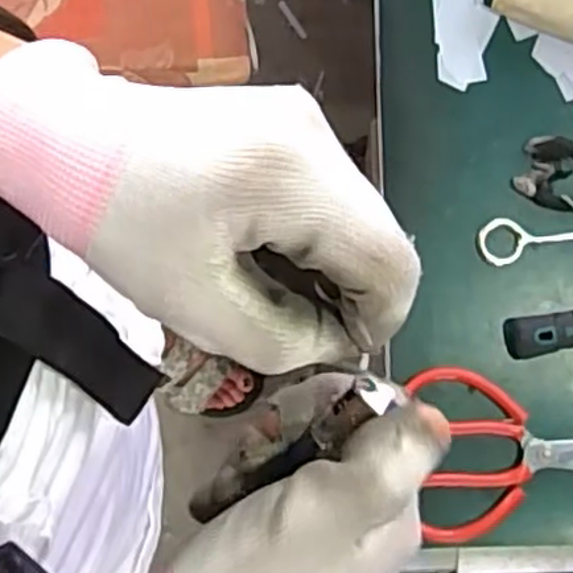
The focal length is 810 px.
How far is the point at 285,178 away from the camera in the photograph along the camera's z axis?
8.30 inches

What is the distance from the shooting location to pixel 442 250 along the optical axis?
580 millimetres

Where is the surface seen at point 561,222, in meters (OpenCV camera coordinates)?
(0.198, -0.046, 0.573)

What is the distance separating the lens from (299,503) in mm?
244

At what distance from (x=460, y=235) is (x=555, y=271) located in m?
0.07

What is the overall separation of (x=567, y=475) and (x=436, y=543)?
0.10 m

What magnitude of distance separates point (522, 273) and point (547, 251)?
2.5 cm

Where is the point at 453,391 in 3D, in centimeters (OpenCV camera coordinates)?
(11.5, 7.0, 57.1)

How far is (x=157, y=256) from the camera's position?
0.23m

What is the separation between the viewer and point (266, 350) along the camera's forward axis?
0.24 metres

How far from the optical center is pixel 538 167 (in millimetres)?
574

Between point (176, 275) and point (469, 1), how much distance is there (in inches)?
17.72

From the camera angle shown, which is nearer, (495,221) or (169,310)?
(169,310)

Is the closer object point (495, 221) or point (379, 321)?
point (379, 321)

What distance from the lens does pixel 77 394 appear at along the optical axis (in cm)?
43.4

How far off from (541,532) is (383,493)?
0.36 metres

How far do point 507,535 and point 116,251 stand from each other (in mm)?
414

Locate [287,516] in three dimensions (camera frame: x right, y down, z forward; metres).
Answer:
(0.001, 0.063, 0.244)

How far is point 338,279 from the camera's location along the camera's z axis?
0.22m

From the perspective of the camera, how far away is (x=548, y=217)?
57.4 cm
